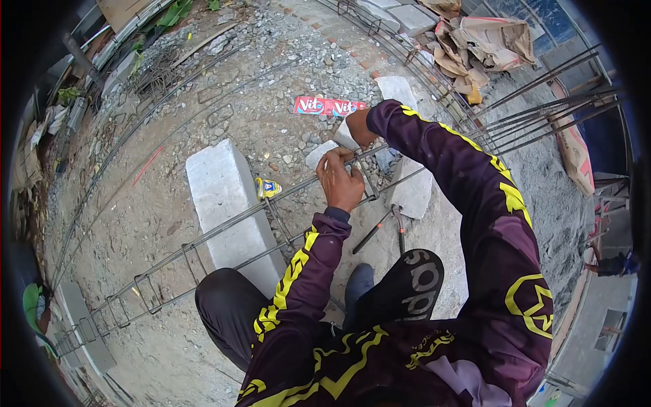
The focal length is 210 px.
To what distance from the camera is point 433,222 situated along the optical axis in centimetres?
71.0

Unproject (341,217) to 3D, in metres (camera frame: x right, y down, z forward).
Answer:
(0.025, 0.016, 0.395)

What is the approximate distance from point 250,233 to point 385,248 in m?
0.461

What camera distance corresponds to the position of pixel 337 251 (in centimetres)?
38.7

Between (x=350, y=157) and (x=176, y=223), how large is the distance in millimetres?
676

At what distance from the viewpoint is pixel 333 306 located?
26.28 inches

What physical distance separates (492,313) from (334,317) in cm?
59.5

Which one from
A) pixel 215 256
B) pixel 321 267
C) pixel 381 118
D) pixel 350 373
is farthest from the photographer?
pixel 215 256

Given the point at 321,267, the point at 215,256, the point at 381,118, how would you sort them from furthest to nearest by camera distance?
the point at 215,256 → the point at 321,267 → the point at 381,118

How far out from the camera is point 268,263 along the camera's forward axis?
0.469 meters

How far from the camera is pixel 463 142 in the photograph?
24.5 centimetres

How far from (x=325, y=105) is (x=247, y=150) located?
33.0 centimetres

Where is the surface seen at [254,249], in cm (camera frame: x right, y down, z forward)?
(-17.6, 9.6, 47.2)

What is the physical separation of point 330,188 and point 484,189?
280mm

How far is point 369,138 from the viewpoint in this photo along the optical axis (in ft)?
1.243

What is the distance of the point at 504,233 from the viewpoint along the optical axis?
0.177 meters

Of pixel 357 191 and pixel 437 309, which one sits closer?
pixel 357 191

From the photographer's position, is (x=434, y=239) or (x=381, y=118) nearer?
(x=381, y=118)

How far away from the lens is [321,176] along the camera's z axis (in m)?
0.436

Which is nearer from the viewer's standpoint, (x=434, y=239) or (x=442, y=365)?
(x=442, y=365)

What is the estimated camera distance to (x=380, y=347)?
25.0cm

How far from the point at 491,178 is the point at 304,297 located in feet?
1.122

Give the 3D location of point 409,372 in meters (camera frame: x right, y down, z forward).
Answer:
(0.097, 0.193, 0.176)
